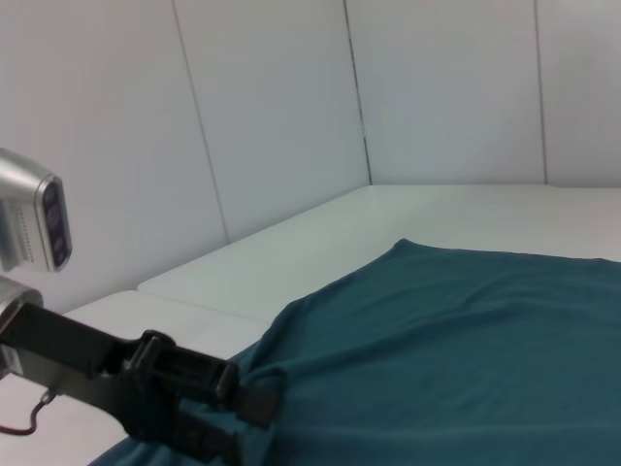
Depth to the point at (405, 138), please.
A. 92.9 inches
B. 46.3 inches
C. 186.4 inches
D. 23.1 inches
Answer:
B. 46.3 inches
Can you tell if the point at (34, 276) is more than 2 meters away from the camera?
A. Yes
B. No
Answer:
B. No
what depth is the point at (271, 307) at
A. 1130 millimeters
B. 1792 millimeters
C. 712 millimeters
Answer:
C. 712 millimeters
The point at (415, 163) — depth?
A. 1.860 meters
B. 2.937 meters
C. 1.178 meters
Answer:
C. 1.178 meters
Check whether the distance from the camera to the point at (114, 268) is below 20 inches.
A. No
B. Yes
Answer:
A. No
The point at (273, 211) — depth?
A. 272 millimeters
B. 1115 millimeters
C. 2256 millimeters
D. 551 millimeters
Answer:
B. 1115 millimeters
